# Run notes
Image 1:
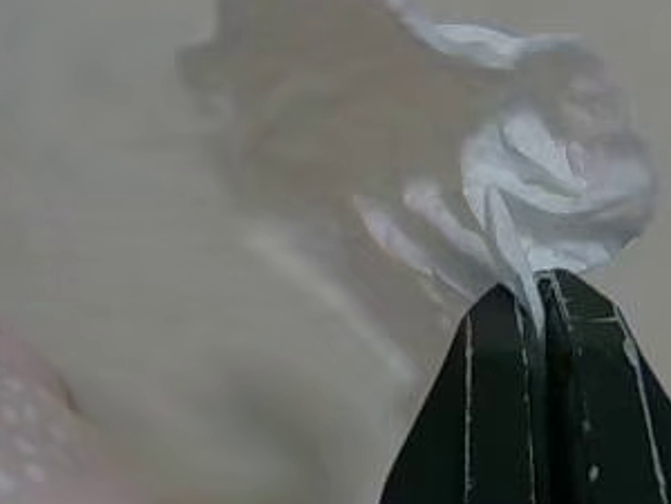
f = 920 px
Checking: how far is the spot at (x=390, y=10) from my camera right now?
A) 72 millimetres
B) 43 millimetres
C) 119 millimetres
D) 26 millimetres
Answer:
C
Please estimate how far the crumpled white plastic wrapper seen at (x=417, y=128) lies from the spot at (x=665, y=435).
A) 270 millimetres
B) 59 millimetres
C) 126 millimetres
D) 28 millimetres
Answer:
B
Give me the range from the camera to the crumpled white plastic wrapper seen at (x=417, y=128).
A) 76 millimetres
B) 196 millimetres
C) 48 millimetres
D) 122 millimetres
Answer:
D
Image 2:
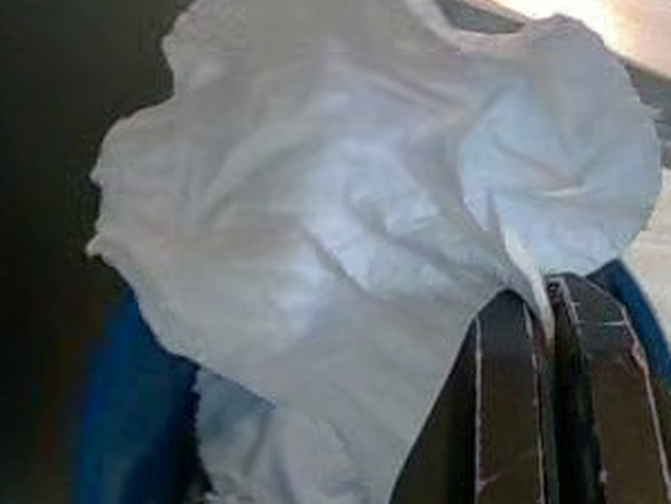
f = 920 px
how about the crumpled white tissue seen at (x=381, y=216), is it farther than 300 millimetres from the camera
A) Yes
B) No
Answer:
B
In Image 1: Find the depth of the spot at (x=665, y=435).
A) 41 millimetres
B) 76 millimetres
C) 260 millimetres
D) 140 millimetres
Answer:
B
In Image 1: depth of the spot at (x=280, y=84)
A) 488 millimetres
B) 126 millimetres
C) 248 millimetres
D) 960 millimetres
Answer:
B
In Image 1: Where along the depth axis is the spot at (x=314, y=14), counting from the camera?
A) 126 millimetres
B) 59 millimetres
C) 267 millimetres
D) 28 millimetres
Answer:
A
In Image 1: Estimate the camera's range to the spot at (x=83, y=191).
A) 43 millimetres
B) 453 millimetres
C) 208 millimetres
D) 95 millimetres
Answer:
B
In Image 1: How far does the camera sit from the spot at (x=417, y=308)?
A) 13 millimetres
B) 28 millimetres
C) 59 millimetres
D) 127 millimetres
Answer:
D
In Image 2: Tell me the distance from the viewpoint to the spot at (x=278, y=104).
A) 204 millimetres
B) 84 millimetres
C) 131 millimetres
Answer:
C
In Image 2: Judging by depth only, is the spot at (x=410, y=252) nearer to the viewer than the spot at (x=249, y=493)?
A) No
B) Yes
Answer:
B
